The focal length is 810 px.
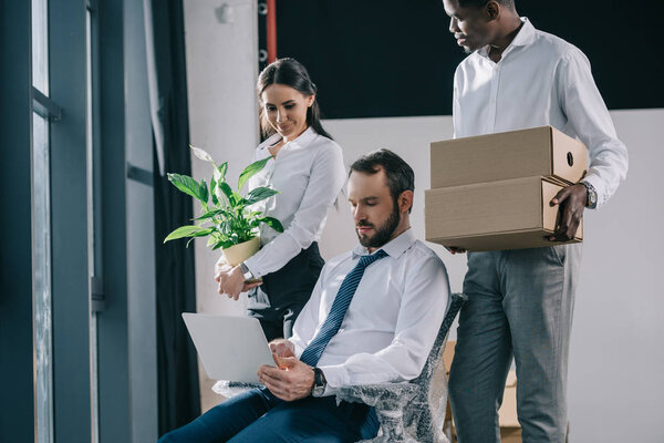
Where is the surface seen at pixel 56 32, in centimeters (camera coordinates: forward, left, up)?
(339, 115, 79)

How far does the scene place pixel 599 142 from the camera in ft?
6.82

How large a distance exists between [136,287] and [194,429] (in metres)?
2.19

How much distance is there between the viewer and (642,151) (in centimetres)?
455

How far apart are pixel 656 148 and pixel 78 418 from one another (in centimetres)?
333

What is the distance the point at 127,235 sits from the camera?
12.4 ft

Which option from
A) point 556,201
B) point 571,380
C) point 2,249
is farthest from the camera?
point 571,380

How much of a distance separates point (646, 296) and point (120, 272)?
2.84 m

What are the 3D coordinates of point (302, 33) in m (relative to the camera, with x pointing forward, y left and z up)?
(4.83, 0.17, 1.12)

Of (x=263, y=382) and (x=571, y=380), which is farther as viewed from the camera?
(x=571, y=380)

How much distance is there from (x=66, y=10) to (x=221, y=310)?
5.92 feet

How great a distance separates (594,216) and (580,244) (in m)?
2.55

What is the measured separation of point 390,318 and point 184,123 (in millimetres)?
2378

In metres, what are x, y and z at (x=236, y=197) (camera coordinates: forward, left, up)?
(2.68, 0.32, 0.08)

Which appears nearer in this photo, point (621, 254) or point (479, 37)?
point (479, 37)

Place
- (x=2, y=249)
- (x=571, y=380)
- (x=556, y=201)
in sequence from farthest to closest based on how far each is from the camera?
(x=571, y=380)
(x=2, y=249)
(x=556, y=201)

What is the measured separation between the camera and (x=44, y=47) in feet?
11.1

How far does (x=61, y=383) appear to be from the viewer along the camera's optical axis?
332 centimetres

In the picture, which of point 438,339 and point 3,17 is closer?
point 438,339

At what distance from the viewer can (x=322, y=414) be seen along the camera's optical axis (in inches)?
78.9

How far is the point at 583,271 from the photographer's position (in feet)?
14.9

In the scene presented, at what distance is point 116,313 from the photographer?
12.3 feet

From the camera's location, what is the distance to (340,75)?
189 inches
